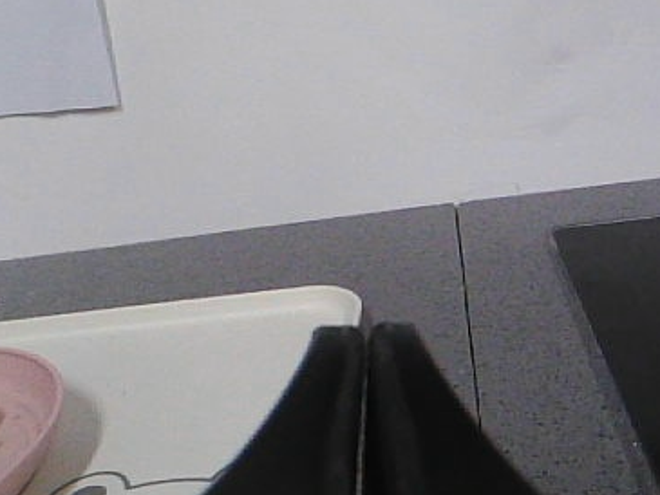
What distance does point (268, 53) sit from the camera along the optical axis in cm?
67.3

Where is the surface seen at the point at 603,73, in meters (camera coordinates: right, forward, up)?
(0.205, 0.659, 0.131)

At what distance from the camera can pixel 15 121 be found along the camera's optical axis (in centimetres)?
70.1

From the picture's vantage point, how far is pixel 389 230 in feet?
2.148

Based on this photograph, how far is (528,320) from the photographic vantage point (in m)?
0.484

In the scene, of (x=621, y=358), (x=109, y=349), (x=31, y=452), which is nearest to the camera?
(x=31, y=452)

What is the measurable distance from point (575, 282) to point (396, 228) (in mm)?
171

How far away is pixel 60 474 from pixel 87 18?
37.8cm

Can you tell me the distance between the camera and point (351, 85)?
67.6 cm

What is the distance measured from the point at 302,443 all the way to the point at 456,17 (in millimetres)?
605

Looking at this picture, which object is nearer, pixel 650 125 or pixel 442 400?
pixel 442 400

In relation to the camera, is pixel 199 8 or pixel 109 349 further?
pixel 199 8

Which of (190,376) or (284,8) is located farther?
(284,8)

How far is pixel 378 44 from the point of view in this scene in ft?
2.180

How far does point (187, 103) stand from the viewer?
68.9 cm

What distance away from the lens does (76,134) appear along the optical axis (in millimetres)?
702

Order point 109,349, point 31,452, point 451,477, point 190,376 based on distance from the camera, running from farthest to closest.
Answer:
point 109,349 → point 190,376 → point 31,452 → point 451,477

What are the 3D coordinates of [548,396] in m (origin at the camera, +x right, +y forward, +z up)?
(0.098, 0.407, -0.066)

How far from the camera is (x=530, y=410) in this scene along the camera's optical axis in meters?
0.398

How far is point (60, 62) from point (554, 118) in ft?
1.237

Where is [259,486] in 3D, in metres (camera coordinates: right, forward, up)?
(-0.006, 0.081, -0.021)

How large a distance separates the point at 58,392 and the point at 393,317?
0.185 m

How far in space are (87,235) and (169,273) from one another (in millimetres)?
121
